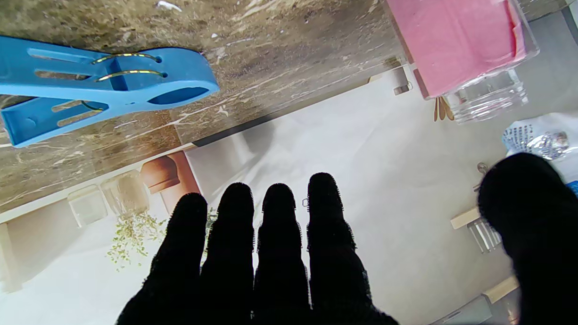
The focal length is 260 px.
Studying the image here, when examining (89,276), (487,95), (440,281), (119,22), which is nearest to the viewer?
(119,22)

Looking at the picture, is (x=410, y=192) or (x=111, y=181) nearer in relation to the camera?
(x=111, y=181)

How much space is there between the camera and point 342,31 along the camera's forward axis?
27.6 centimetres

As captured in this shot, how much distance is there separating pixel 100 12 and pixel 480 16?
237 mm

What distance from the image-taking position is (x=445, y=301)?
69.2 cm

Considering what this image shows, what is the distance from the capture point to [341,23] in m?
0.256

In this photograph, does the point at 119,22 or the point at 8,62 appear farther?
the point at 119,22

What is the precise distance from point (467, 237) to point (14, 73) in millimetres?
902

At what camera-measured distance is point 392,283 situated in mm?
675

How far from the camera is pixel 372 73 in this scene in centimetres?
57.0

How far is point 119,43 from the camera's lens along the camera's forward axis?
15.8 centimetres

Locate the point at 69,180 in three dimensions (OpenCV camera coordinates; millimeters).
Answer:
(-377, 31, 428)

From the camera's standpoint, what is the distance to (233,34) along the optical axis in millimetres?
199

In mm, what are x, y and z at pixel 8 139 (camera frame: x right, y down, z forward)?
(-245, -20, 214)

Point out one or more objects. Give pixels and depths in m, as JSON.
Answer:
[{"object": "blue plastic clip", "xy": [102, 82], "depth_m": 0.152}, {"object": "bottle", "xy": [460, 38], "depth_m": 0.182}]

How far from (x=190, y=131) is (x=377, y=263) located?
1.843 ft

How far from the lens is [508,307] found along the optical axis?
27.82 inches

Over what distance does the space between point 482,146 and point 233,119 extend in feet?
2.365
